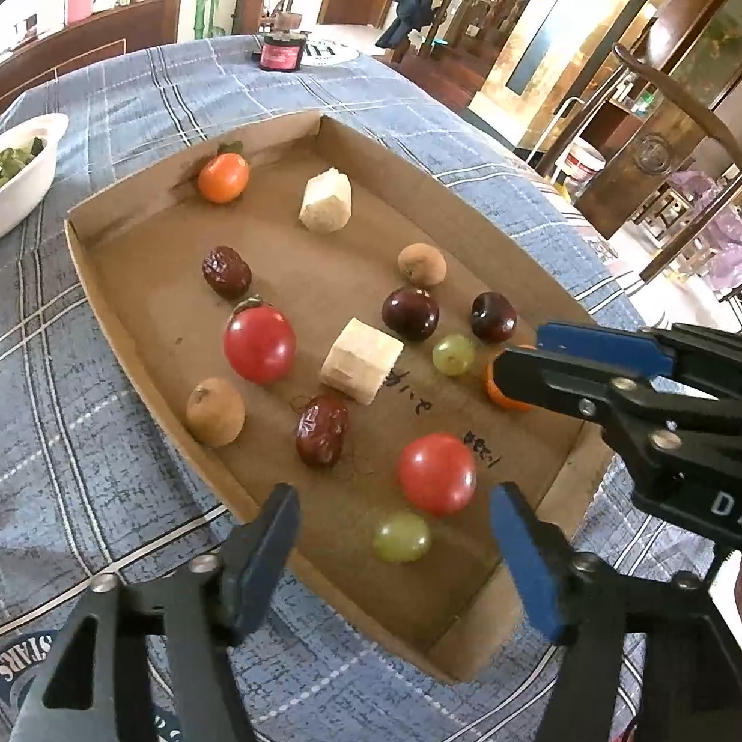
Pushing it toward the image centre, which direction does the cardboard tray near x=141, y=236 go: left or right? Right.
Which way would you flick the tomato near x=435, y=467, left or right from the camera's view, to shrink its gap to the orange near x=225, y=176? Left.
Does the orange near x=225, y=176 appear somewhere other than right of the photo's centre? Yes.
